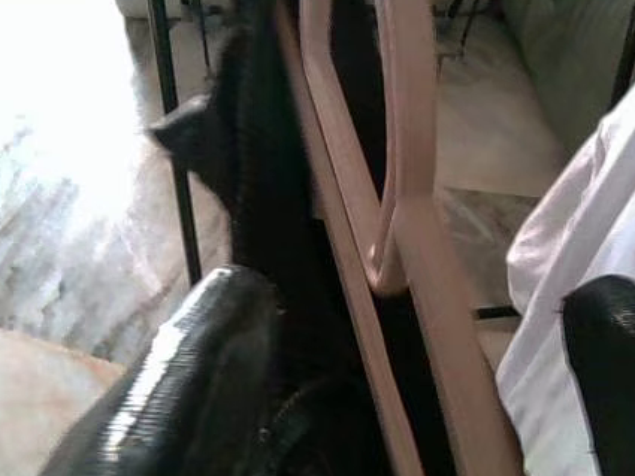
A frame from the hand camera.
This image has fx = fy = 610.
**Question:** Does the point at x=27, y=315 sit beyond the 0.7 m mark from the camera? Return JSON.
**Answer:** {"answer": true}

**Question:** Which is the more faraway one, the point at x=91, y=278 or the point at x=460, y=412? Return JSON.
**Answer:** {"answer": "point at x=91, y=278"}

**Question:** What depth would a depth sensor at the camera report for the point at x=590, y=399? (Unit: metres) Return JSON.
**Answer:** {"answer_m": 0.090}

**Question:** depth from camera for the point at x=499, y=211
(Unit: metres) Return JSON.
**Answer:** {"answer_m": 1.048}

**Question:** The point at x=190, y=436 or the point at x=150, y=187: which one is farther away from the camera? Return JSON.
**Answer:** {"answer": "point at x=150, y=187"}

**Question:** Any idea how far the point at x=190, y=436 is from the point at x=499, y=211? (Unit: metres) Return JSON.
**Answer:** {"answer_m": 1.041}

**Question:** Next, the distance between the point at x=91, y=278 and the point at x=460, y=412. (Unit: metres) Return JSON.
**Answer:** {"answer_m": 0.931}

